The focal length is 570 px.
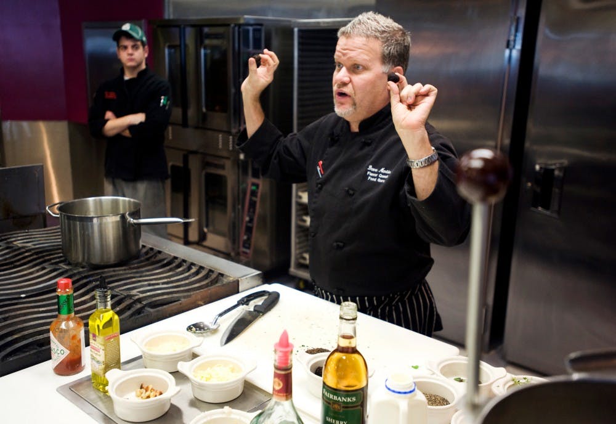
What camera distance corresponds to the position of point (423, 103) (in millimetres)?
1464

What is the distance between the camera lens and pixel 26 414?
3.78ft

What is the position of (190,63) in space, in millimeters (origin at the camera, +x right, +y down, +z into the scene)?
(-879, -1109, 4211)

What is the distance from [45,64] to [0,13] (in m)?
0.55

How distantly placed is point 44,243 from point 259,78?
1015 mm

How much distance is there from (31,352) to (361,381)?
83 centimetres

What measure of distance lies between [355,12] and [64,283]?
340 cm

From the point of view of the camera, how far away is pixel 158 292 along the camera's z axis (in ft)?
5.60

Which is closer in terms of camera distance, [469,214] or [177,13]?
[469,214]

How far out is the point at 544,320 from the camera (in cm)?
299

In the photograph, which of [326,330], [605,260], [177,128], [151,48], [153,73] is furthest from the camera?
[151,48]

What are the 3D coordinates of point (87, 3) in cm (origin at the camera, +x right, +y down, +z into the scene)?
(-209, -198, 537)

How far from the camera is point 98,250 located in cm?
181

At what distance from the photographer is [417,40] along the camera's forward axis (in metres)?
3.19

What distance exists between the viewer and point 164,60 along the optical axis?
437cm

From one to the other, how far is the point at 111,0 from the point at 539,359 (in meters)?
4.77

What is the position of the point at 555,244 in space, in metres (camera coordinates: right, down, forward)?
(1.26, 0.17, 2.87)

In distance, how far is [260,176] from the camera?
4078 millimetres

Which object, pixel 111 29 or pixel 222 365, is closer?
pixel 222 365

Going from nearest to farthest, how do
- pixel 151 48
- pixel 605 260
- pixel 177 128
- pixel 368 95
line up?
1. pixel 368 95
2. pixel 605 260
3. pixel 177 128
4. pixel 151 48

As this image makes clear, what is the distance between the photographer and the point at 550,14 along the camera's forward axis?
2701mm

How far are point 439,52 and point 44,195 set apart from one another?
2.14 meters

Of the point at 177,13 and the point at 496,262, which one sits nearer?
the point at 496,262
